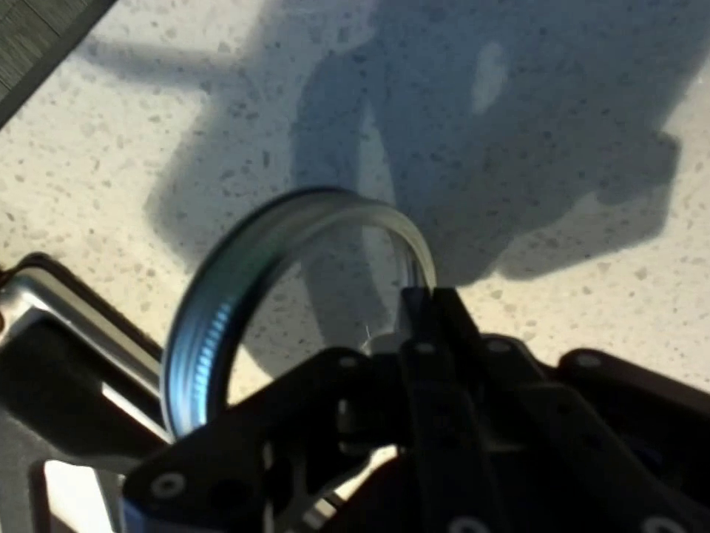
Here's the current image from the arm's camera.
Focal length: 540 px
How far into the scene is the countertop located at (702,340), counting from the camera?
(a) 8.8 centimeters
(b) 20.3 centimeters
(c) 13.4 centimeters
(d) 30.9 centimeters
b
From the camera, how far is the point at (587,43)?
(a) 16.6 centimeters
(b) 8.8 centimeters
a
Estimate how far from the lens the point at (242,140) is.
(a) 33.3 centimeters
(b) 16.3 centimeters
b
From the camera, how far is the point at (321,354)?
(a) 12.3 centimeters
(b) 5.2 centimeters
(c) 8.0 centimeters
a
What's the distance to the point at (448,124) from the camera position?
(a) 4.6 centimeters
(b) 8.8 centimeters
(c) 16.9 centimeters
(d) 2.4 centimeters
c
